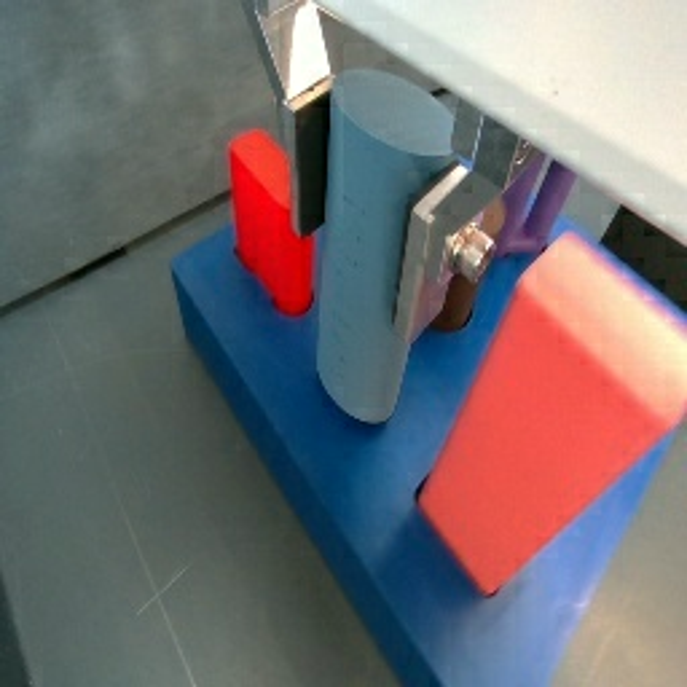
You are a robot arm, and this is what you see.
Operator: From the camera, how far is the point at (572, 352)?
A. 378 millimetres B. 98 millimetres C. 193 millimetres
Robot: B.
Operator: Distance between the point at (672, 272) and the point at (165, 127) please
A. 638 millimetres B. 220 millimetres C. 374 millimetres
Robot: C.
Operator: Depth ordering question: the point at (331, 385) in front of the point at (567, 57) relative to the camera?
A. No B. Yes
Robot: A.
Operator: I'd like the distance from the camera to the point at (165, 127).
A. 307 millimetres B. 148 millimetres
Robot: A.
